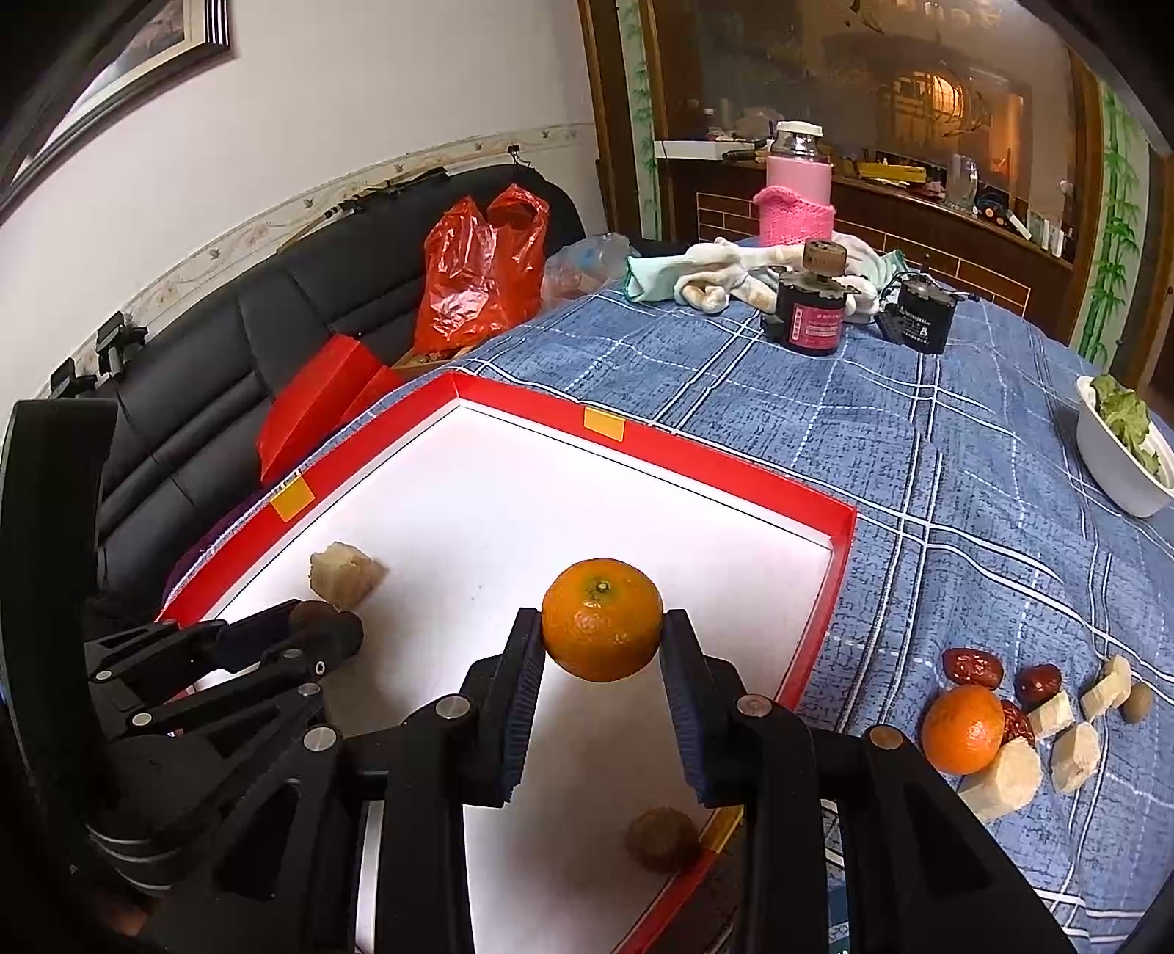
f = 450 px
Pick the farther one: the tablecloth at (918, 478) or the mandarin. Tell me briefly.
Farther: the tablecloth
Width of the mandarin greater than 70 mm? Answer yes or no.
No.
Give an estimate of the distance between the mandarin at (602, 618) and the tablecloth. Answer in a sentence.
It's about 207 mm.
